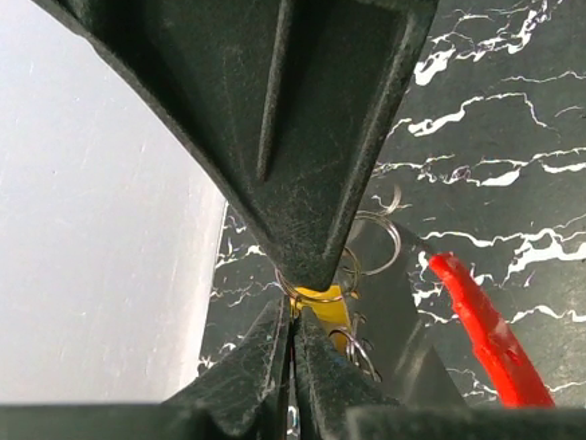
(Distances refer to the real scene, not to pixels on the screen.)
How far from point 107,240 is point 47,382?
16.1 cm

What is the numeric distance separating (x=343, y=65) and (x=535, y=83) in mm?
294

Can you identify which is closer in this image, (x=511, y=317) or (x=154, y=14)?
(x=154, y=14)

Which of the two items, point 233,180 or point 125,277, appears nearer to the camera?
point 233,180

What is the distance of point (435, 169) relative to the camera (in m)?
0.40

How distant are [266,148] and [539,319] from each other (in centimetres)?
24.9

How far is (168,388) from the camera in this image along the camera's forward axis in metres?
0.60

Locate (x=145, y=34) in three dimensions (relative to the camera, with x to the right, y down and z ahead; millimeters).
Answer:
(-30, -38, 109)

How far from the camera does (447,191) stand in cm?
38.2

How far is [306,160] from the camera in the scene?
0.12 m

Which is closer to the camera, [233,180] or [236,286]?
[233,180]

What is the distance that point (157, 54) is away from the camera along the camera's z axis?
0.11 m

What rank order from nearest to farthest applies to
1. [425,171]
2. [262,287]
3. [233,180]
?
[233,180]
[425,171]
[262,287]

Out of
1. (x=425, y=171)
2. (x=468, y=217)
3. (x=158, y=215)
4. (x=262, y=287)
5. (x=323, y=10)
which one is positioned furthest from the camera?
(x=158, y=215)

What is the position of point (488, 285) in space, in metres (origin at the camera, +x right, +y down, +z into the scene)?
(0.125, 0.042, 0.332)

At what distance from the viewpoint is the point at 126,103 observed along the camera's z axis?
2.024ft

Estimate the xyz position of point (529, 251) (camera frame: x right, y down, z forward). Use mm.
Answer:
(144, 19, 319)

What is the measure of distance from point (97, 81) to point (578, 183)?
1.654 feet

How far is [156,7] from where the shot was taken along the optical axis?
106 mm

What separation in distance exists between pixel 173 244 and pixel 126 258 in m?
0.06

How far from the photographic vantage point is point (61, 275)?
1.809ft

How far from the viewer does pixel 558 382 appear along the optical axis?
0.924 feet

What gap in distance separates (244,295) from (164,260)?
12.4cm
